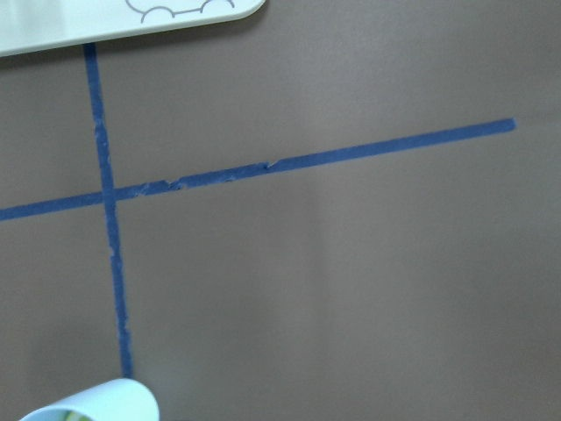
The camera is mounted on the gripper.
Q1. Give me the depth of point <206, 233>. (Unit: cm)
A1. 31.8

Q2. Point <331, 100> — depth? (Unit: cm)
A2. 32.2

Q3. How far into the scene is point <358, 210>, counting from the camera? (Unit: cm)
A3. 31.3

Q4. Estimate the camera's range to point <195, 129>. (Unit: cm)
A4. 32.6

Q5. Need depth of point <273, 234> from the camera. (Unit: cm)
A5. 31.5

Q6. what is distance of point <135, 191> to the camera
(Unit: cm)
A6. 32.4

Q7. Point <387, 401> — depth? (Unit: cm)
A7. 29.9

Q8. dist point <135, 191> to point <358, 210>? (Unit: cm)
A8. 17.8

